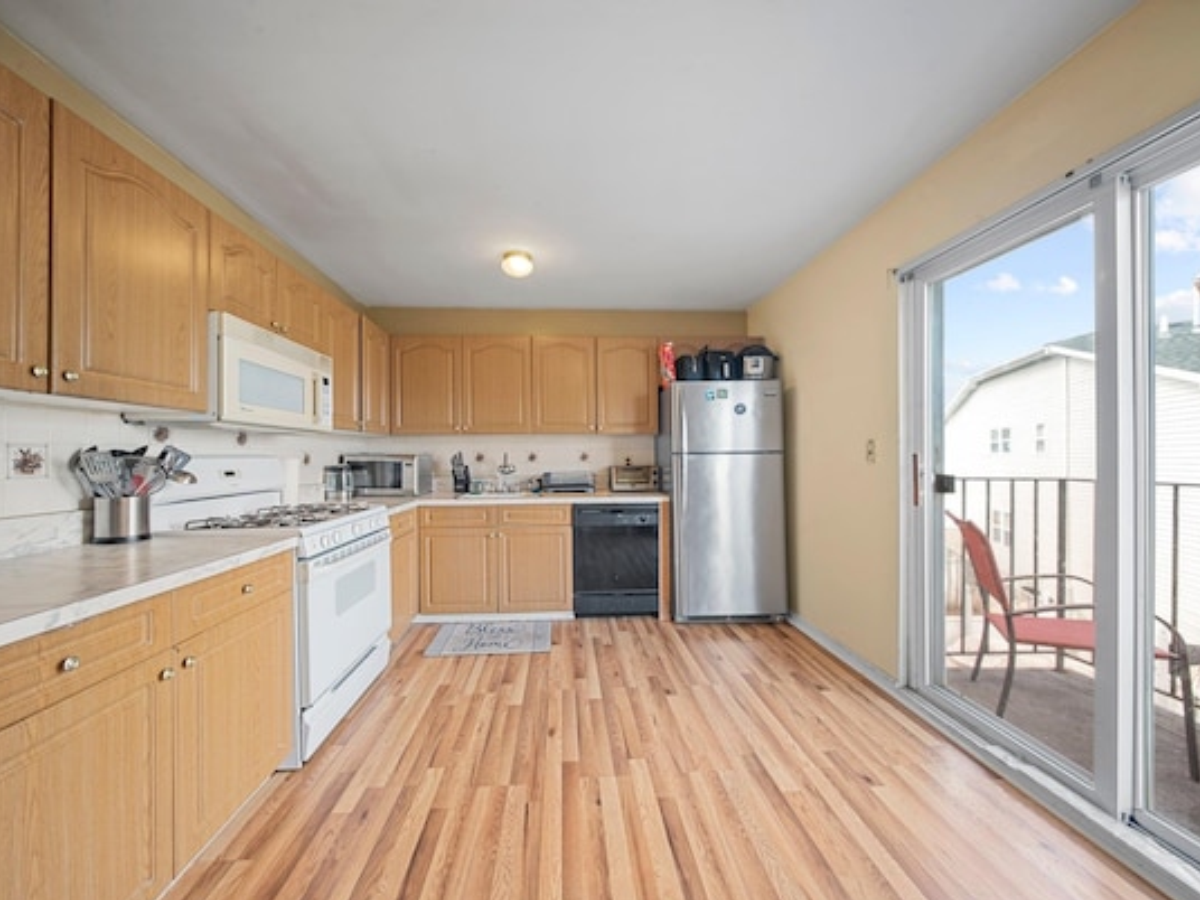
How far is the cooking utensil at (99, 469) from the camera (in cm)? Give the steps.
Endpoints: (95, 447), (95, 496)
Real size ≈ 16.2 cm
Size in the image = 496 - 447 = 49 px
Focal length ≈ 530 px
Distance = focal length * real size / size in the image = 530 * 16.2 / 49 = 175.2 cm
